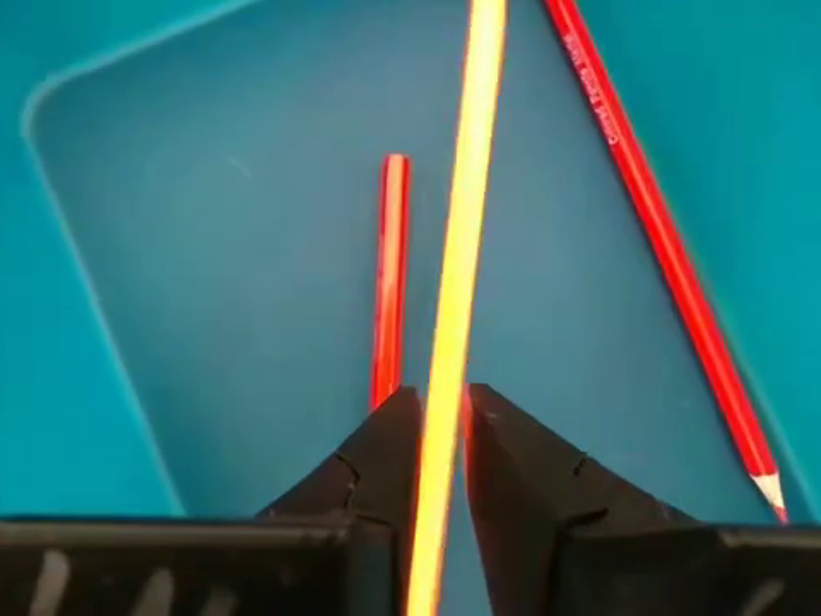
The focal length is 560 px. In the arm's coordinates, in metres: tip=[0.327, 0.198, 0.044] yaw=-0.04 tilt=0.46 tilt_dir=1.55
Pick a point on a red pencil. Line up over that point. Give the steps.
Red pencil: pixel (614, 125)
Where the gripper would land: (431, 400)
Error right in the image ≈ 0.053 m
Error up in the image ≈ 0.078 m
Image right, in the arm's axes = (cos(yaw), sin(yaw)) = (cos(-0.04), sin(-0.04)) = (0.999, -0.040)
Image up, in the arm's axes = (-sin(yaw), cos(yaw)) = (0.040, 0.999)
Move = error right * image right + error up * image up = 0.053 * (0.999, -0.040) + 0.078 * (0.040, 0.999) = (0.056, 0.076) m
Goal = tip + move = (0.327, 0.198) + (0.056, 0.076) = (0.383, 0.274) m
Length of the move = sqrt(0.056^2 + 0.076^2) = 0.094 m
Already lined up (within 0.02 m)? 0.094 >= 0.02, so no
